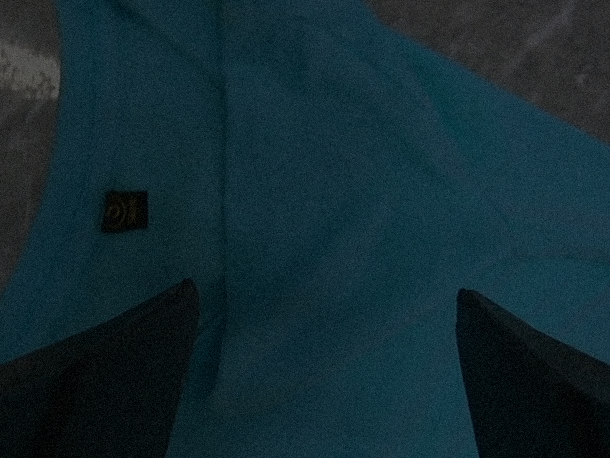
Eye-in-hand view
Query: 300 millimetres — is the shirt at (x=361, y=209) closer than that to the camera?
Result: yes
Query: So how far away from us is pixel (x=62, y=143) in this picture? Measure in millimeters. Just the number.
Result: 194
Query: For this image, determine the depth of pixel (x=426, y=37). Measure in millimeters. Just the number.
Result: 263
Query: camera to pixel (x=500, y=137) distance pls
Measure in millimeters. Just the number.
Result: 284
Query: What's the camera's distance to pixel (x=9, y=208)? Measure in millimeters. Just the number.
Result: 192
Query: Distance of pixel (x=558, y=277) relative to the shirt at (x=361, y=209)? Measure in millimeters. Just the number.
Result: 170
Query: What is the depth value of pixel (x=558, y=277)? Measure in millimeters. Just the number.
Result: 331
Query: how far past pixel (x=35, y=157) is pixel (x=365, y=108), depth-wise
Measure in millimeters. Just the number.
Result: 45
